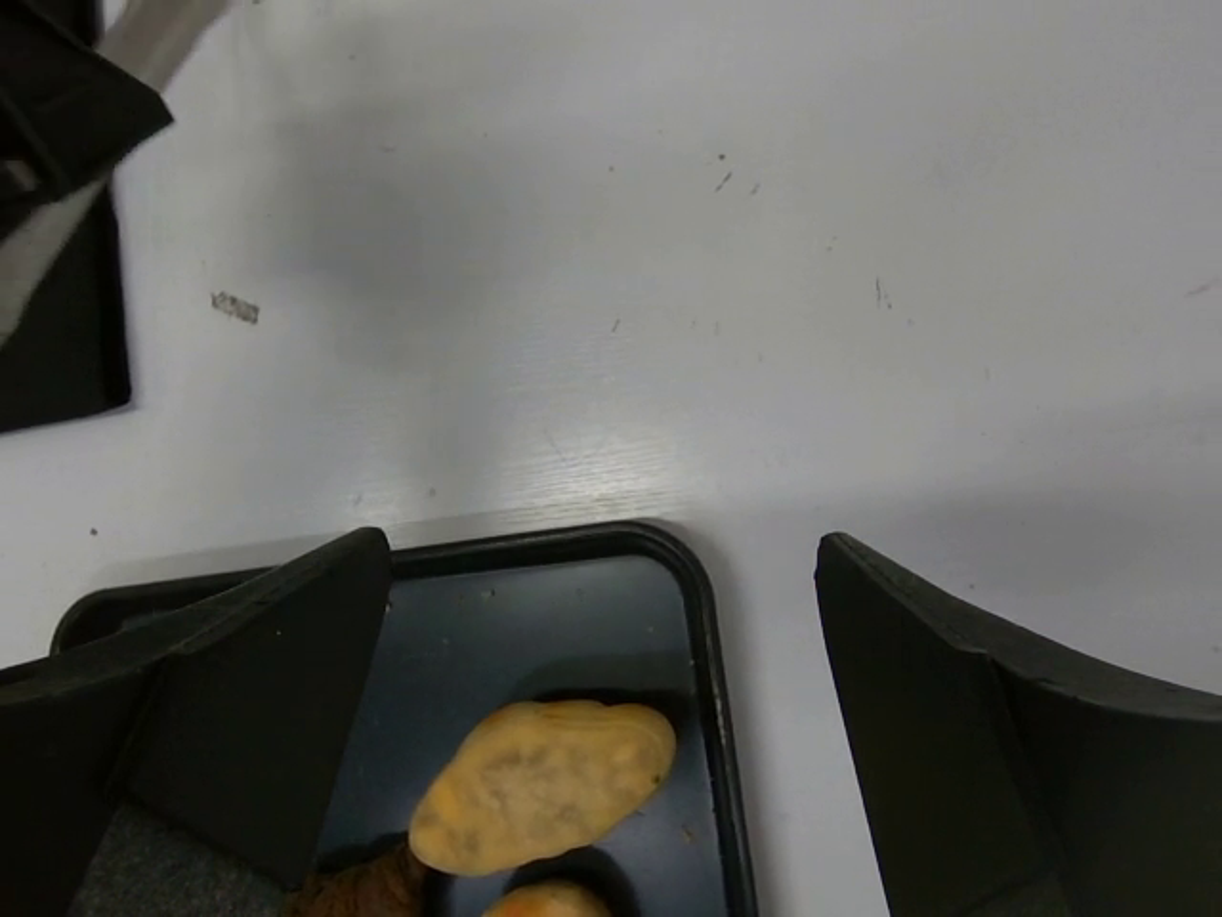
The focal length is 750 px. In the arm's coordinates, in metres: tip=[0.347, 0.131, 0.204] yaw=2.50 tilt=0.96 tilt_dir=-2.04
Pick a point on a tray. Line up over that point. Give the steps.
Tray: pixel (596, 612)
Where the gripper would land: (721, 526)
Error right in the image ≈ -0.056 m
Error up in the image ≈ -0.039 m
Image right, in the arm's axes = (cos(yaw), sin(yaw)) = (cos(2.50), sin(2.50)) = (-0.801, 0.598)
Image up, in the arm's axes = (-sin(yaw), cos(yaw)) = (-0.598, -0.801)
Move = error right · image right + error up · image up = -0.056 · (-0.801, 0.598) + (-0.039) · (-0.598, -0.801) = (0.068, -0.002) m
Target = tip + move = (0.347, 0.131) + (0.068, -0.002) = (0.415, 0.129) m
Distance to move = √(0.068² + (-0.002)²) = 0.068 m
Lined up to begin with (within 0.02 m)? 0.068 ≥ 0.02, so no
